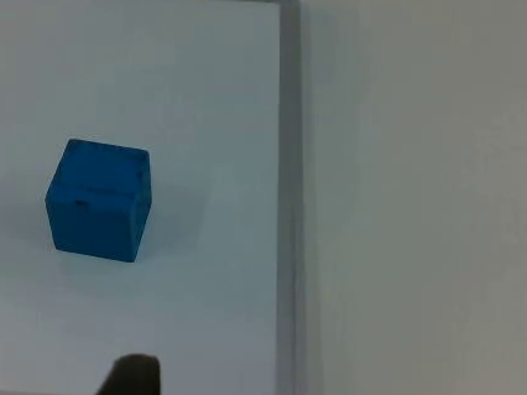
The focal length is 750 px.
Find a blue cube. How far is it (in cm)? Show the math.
Position in the image: (98, 199)
Endpoints: (89, 254), (108, 143)
Apparent span = √((108 - 89)² + (254 - 143)²) = 113 px
True span ≈ 6.9 cm
Depth = focal length · true span / apparent span = 750 · 6.9 / 113 = 45.8 cm
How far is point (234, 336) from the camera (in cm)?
42.8
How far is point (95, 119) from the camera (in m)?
0.54
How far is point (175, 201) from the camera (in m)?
0.49
